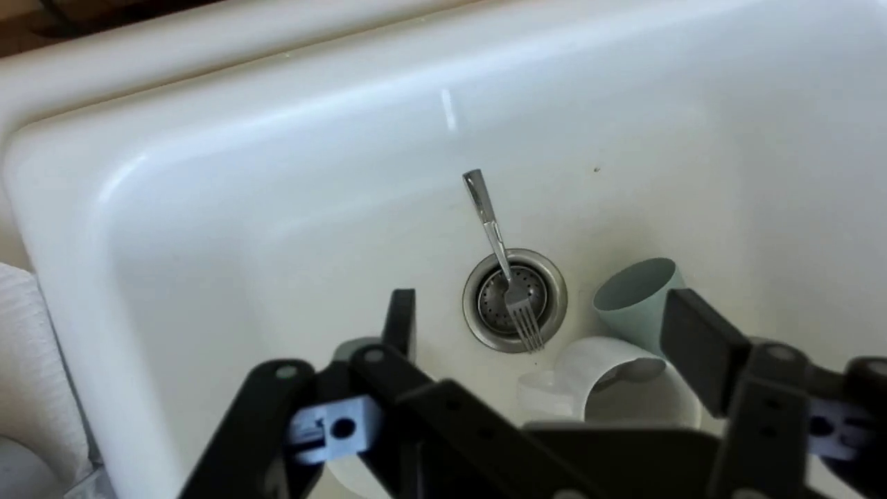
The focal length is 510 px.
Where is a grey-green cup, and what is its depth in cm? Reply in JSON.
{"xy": [629, 296], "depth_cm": 51.4}
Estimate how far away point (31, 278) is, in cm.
31.0
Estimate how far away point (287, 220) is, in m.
0.503
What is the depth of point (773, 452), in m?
0.080
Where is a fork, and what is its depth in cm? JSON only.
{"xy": [518, 307], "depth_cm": 55.1}
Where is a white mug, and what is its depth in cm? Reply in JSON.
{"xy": [611, 364], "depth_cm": 40.4}
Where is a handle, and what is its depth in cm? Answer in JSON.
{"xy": [472, 177], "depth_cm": 52.7}
